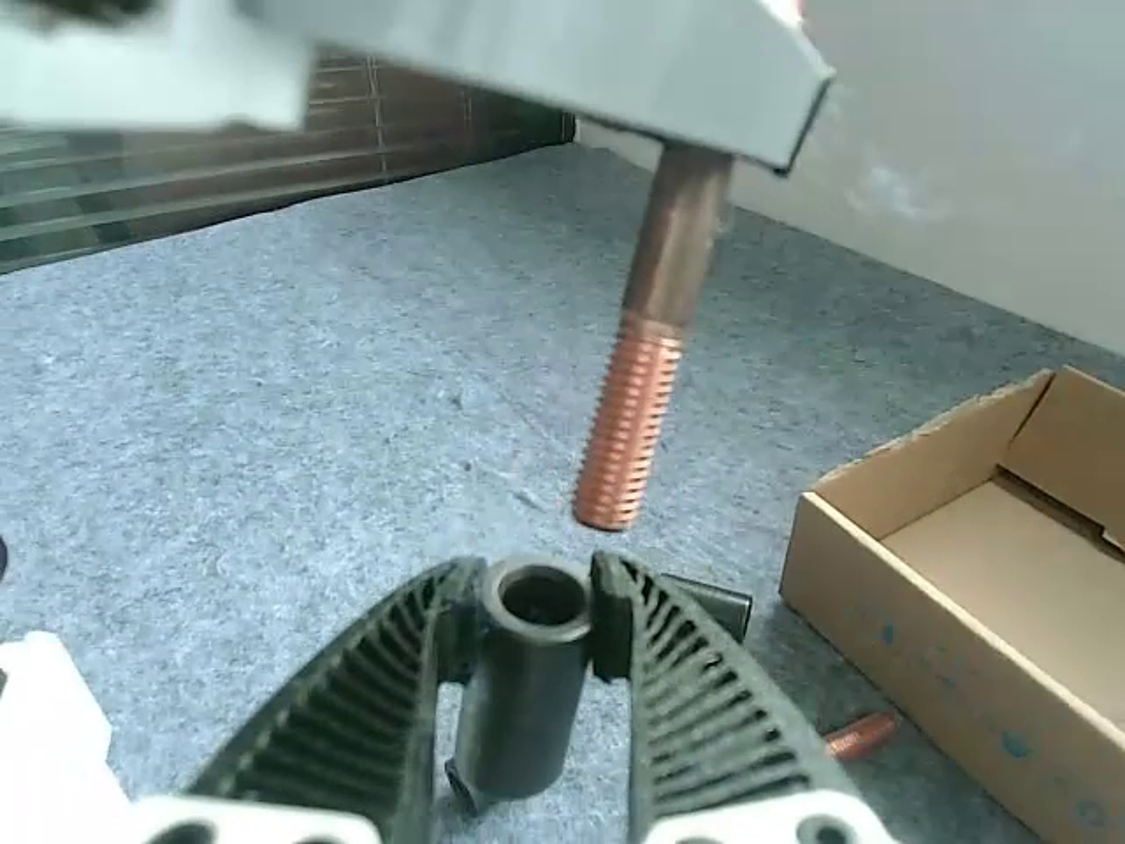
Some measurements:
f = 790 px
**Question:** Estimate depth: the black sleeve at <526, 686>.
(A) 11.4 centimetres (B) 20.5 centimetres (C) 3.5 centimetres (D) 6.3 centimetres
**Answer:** A

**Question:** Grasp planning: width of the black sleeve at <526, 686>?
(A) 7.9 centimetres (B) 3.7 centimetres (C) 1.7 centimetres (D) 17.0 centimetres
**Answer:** C

